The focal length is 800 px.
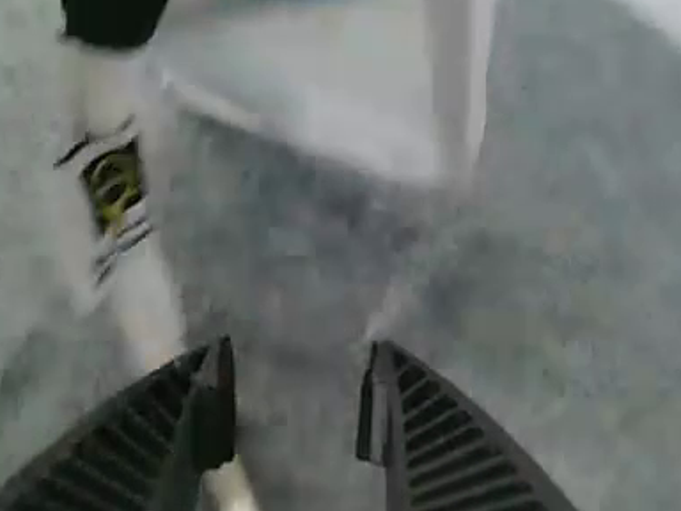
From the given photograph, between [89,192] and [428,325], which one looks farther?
[428,325]

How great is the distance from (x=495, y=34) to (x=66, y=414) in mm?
253

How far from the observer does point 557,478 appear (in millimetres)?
260

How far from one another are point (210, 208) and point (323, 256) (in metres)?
0.043

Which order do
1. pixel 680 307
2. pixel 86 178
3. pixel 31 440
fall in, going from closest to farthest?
pixel 86 178, pixel 31 440, pixel 680 307

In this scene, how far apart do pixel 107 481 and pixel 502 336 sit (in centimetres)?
20.4

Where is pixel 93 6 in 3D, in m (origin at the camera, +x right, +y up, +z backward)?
(-0.042, 0.043, -0.133)

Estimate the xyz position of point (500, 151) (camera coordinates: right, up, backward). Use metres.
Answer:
(0.066, 0.043, -0.331)

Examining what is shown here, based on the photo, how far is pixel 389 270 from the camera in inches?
11.16

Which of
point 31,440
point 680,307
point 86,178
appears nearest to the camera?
point 86,178

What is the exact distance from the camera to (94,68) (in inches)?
5.64

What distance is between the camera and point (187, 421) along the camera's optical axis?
0.365 feet

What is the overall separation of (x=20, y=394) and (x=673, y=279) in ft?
0.780

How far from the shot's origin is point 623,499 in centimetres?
26.1

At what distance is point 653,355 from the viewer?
0.293m

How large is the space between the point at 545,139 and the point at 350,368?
5.70 inches

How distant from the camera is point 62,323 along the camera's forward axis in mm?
245

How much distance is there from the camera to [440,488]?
9.6cm

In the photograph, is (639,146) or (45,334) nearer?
(45,334)

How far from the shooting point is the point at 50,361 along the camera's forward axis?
0.238 m

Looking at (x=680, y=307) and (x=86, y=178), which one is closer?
(x=86, y=178)

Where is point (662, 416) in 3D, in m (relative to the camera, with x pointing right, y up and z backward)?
(0.109, -0.054, -0.282)

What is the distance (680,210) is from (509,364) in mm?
118
